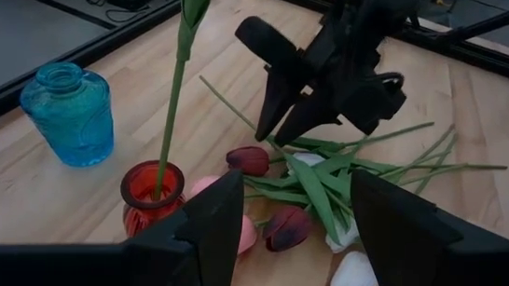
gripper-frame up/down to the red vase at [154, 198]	down by 52 mm
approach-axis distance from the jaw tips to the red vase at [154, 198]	72 mm
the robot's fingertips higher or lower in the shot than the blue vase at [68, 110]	lower
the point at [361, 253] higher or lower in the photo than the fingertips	lower
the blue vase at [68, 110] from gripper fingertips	245 mm
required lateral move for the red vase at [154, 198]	left
